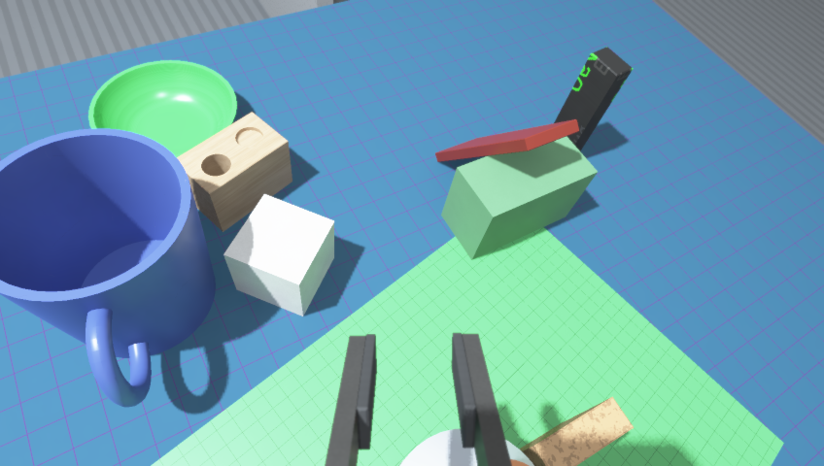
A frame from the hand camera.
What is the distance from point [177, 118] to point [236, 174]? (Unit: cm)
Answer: around 11 cm
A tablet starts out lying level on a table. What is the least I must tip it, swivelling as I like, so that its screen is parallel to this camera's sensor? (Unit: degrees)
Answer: around 33°
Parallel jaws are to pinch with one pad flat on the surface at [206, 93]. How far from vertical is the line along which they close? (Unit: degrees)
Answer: around 47°
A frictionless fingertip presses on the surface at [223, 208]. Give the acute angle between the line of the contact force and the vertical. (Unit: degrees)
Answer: around 90°
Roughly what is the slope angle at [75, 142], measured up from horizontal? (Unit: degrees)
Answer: around 86°
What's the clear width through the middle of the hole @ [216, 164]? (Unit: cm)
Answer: around 2 cm
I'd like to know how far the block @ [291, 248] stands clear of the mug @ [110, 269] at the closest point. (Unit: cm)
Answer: around 1 cm
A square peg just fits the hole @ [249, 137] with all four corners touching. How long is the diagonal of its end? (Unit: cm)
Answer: around 2 cm
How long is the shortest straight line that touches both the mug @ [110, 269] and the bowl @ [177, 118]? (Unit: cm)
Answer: around 4 cm
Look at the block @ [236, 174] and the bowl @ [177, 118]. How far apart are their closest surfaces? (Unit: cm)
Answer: around 1 cm
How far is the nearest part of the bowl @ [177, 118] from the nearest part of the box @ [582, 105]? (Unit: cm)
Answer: around 25 cm
